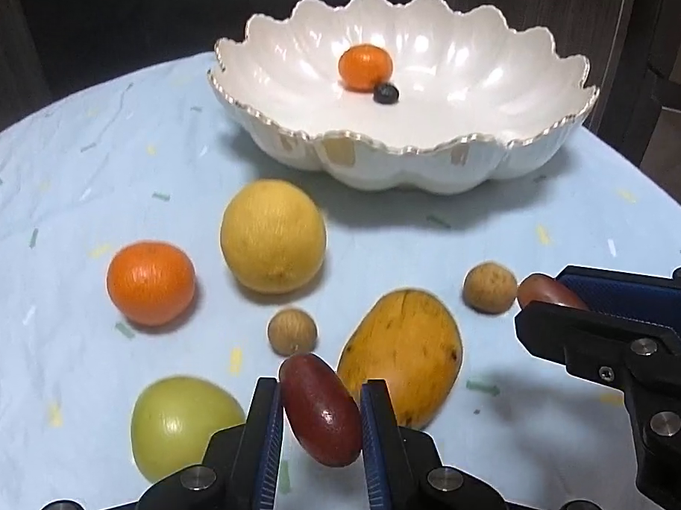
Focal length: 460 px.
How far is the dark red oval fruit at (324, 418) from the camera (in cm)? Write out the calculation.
Real span: about 3.3 cm
Endpoints: (293, 355), (348, 465)
Apparent span = sqrt((348 - 293)^2 + (465 - 355)^2) = 123 px
Distance from the camera = focal length * real span / apparent span = 460 * 3.3 / 123 = 12.3 cm
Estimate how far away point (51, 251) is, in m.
0.27
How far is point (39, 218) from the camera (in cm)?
29.4
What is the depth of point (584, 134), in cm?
32.3
